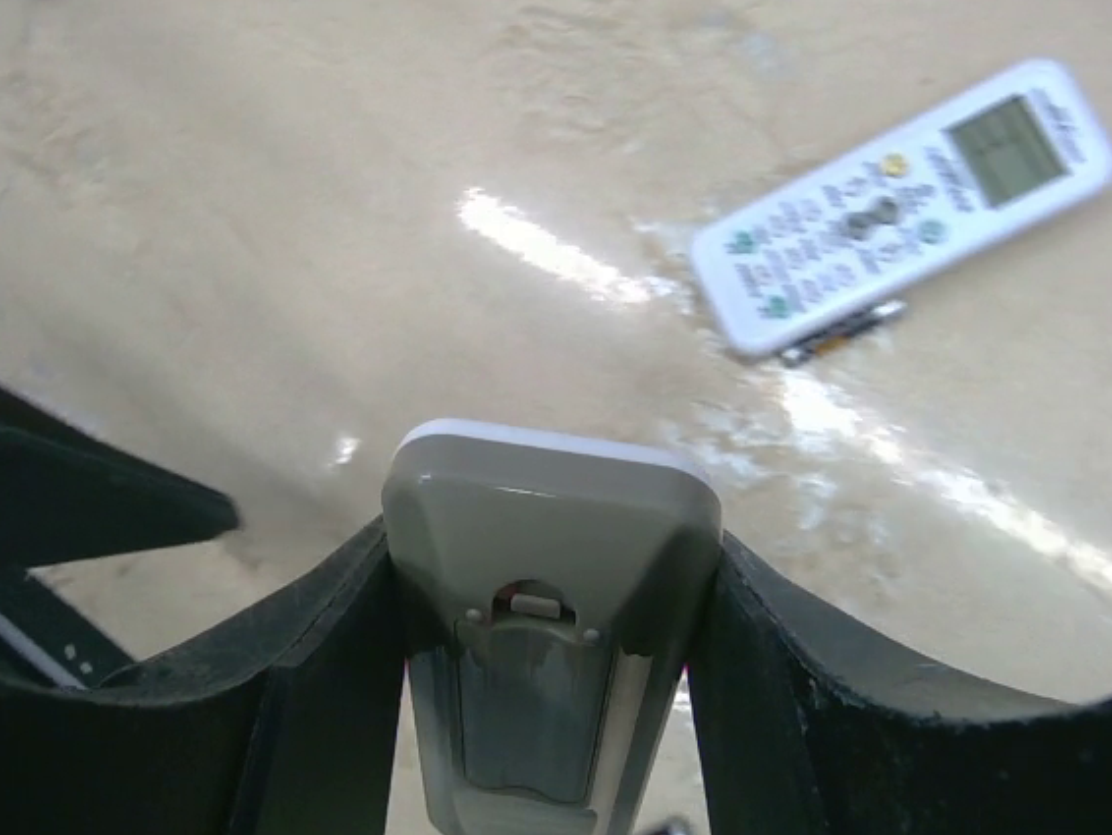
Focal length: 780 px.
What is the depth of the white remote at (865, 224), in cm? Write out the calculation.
Physical size ≈ 13.0 cm
Endpoints: (711, 302), (1091, 112)
Size in pixels = √((1091 - 711)² + (302 - 112)²) = 425 px
Distance from the camera = focal length · physical size / size in pixels = 780 · 13.0 / 425 = 23.9 cm
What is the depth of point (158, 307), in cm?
34.3
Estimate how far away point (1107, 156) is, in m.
0.237
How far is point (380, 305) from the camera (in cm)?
31.7
